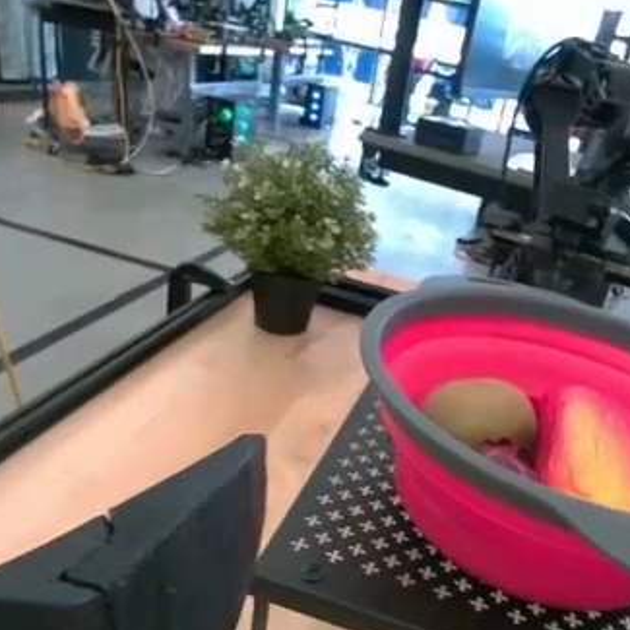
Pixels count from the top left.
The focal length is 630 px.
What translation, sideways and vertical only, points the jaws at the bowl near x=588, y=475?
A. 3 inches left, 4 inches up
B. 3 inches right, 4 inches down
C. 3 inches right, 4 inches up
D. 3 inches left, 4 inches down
B. 3 inches right, 4 inches down
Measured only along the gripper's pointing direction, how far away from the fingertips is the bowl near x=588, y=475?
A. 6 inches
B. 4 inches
A. 6 inches
